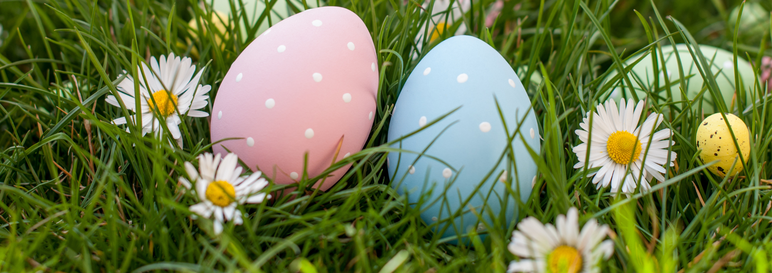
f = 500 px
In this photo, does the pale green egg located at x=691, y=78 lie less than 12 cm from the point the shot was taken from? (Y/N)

N

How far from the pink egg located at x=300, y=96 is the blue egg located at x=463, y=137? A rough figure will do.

~5 cm

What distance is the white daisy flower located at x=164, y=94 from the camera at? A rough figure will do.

~15 cm

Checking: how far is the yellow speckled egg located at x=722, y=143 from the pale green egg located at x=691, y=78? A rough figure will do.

~5 cm

